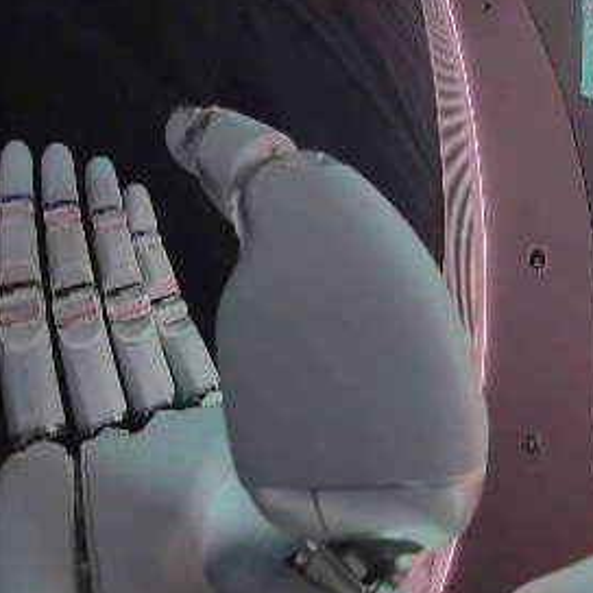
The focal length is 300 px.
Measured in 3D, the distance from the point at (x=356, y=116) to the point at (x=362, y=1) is 0.58 metres.
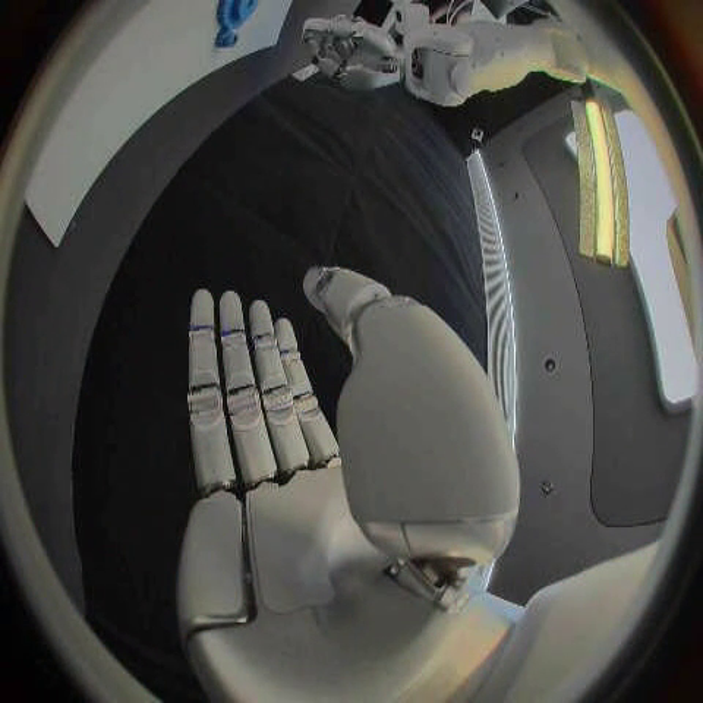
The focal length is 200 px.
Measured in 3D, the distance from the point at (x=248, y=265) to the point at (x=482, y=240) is 1.94 metres.
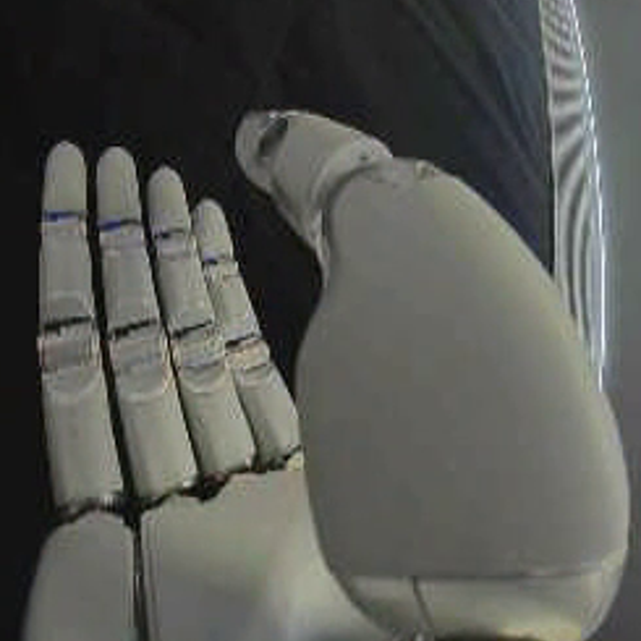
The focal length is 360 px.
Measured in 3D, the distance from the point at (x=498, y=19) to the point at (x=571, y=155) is 0.62 metres.
